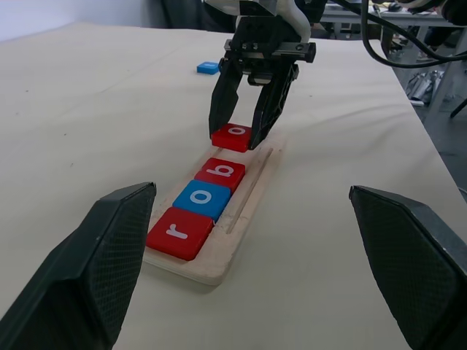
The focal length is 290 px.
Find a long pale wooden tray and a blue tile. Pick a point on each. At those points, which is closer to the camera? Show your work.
Long pale wooden tray: pixel (208, 269), depth ~ 15.7 cm
Blue tile: pixel (203, 198), depth ~ 19.2 cm
Compare the depths: 15.7 < 19.2
Closer: long pale wooden tray
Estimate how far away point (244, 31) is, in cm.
22.6
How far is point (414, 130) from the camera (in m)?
0.31
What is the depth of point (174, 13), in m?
1.04
